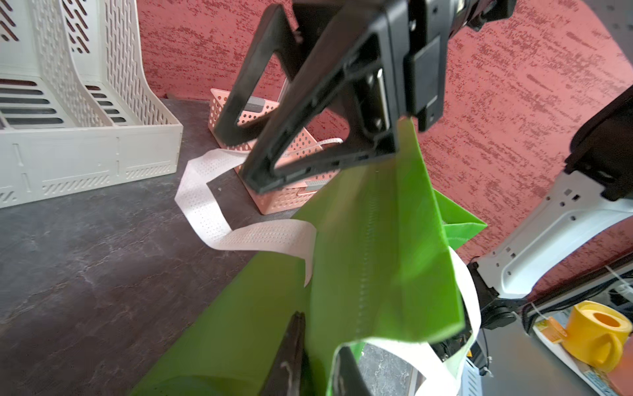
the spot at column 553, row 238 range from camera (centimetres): 28.1
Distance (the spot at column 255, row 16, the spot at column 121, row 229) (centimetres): 58.1
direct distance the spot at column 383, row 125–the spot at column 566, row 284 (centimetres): 84.5
